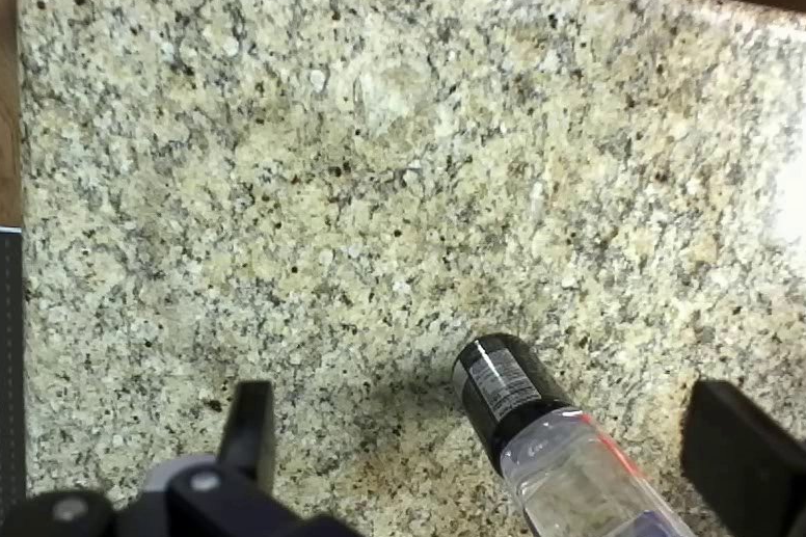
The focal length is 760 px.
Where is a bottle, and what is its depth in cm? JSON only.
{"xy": [612, 534], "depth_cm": 35.7}
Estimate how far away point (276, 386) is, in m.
0.561
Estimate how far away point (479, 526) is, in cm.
64.1
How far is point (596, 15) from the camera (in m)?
0.475
